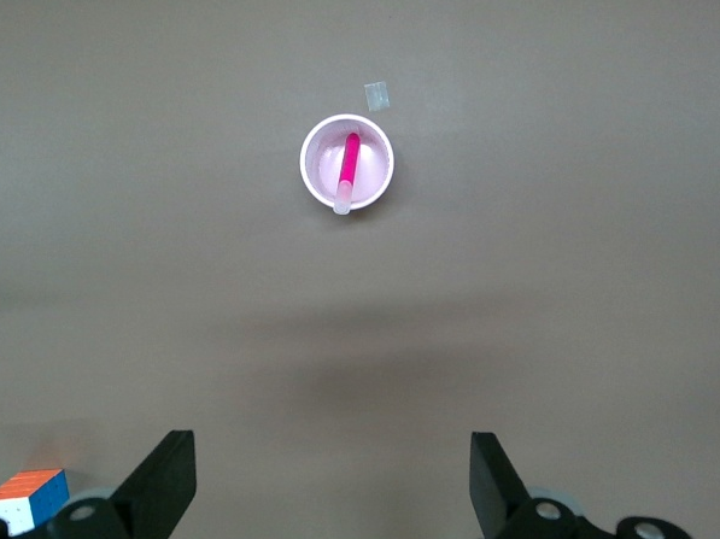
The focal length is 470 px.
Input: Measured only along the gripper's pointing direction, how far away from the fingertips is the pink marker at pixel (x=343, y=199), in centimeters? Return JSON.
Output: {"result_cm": 29.6}
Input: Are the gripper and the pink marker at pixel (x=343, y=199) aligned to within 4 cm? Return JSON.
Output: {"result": false}
